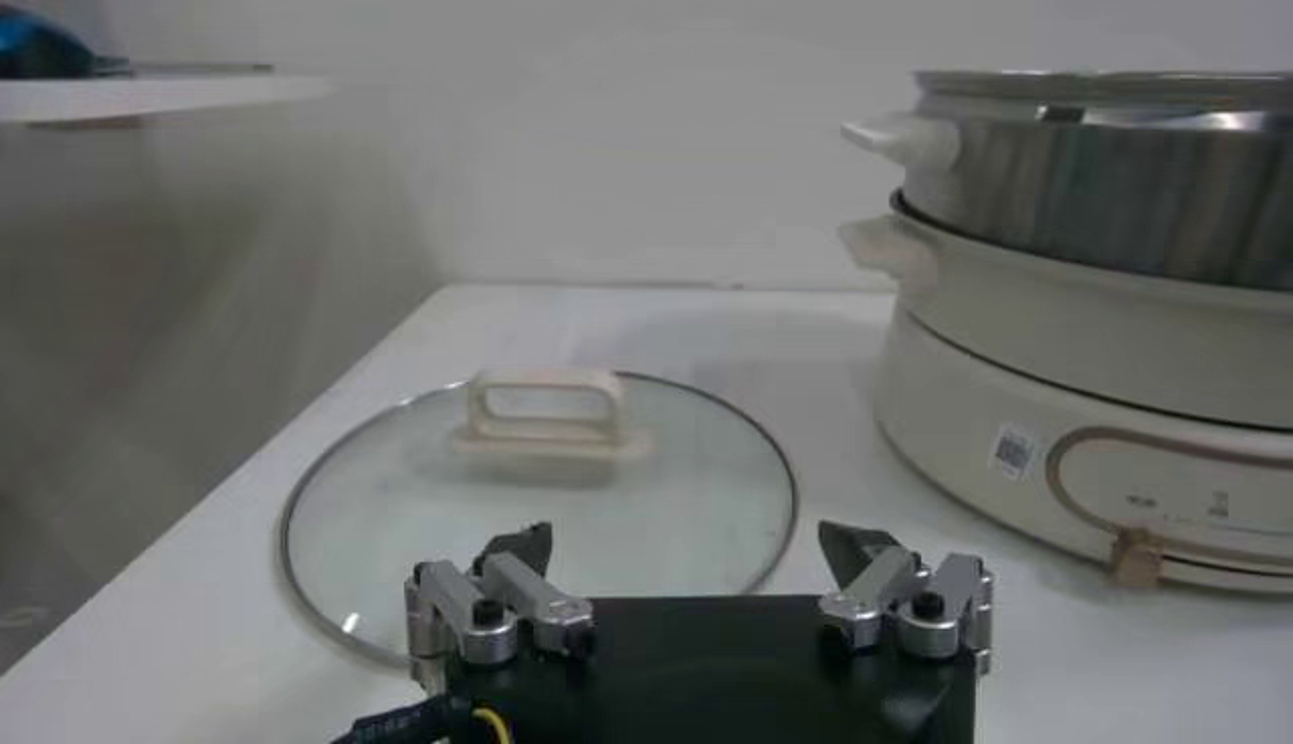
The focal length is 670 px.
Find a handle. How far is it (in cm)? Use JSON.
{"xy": [918, 140], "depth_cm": 32.8}
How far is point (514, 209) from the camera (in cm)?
69.8
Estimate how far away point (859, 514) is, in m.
0.368
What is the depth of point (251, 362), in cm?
78.7
